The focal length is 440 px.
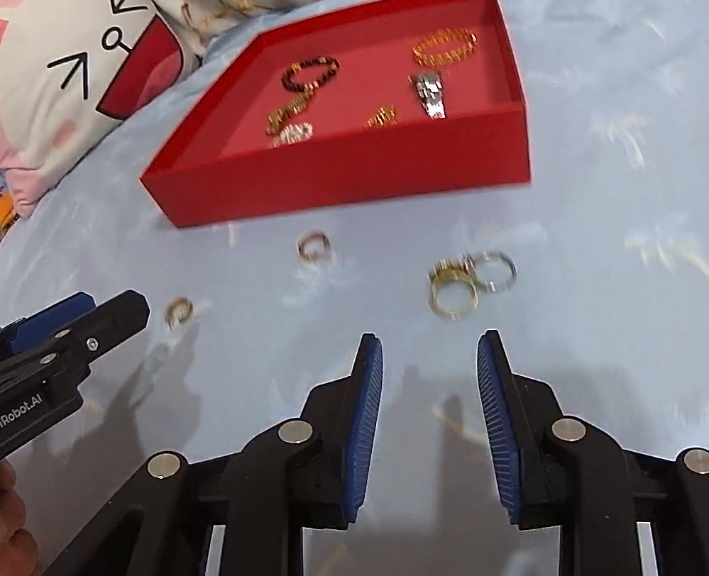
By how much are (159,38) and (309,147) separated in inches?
20.41

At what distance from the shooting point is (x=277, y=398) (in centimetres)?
18.7

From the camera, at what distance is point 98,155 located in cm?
48.4

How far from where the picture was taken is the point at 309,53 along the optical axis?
40.4 cm

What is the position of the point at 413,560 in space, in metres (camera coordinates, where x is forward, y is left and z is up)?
(0.129, -0.016, -0.094)

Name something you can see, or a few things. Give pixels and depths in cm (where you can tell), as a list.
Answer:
- silver ring (512,273)
- silver watch (431,93): 27.4 cm
- red tray (356,178): 23.1 cm

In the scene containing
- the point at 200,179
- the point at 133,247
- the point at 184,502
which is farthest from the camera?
the point at 133,247

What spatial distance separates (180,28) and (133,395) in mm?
619

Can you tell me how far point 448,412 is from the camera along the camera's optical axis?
0.521 feet

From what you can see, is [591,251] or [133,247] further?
[133,247]

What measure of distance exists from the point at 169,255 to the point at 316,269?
119 millimetres

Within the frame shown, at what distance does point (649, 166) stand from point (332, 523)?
0.754 ft

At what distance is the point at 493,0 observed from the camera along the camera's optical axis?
29.8cm

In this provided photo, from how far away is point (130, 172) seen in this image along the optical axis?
1.305ft

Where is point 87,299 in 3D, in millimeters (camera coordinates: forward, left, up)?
(223, 157, -11)

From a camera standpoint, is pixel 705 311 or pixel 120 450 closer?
pixel 705 311

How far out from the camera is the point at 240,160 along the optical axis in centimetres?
23.3

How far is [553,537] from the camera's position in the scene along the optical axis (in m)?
0.117
